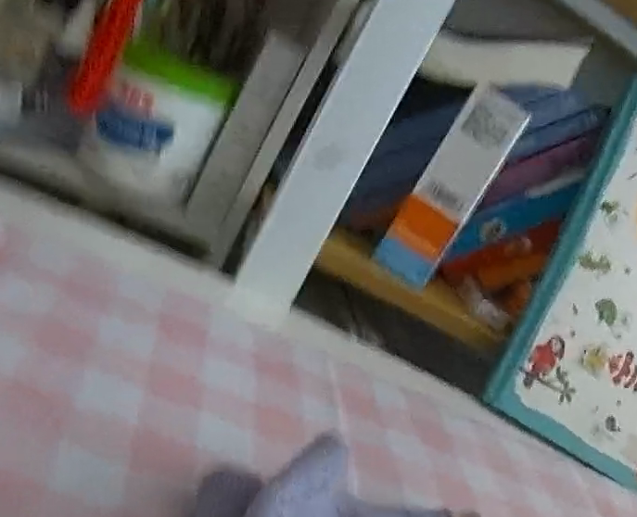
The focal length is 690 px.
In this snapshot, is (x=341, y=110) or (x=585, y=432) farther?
(x=585, y=432)

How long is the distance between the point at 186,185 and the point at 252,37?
155 mm

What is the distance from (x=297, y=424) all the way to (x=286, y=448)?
0.081ft

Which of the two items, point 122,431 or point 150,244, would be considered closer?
point 122,431

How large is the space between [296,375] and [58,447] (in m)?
0.17

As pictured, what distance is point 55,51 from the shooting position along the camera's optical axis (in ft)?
1.69

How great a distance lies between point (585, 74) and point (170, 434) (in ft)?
1.43

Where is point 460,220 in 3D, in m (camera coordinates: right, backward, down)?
(0.095, -0.461, -0.027)

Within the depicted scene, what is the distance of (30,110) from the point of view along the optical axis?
489mm

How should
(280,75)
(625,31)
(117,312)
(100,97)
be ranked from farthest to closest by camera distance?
(625,31), (280,75), (100,97), (117,312)

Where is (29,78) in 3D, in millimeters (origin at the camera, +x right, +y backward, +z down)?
(-224, -509, -152)

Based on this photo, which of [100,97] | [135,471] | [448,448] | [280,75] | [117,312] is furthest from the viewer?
[280,75]

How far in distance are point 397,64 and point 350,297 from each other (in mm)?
200

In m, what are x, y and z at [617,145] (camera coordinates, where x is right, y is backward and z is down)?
(0.224, -0.485, -0.092)

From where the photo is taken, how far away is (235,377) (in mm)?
331

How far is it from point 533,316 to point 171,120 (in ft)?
0.93

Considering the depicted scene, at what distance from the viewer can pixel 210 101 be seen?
1.540ft

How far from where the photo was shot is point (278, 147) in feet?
1.58

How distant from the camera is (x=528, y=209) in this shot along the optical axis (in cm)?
53.0

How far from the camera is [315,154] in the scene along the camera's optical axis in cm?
41.6

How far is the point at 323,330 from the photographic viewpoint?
44.3cm

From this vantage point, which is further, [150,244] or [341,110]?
[150,244]

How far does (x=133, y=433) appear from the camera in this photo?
9.90 inches
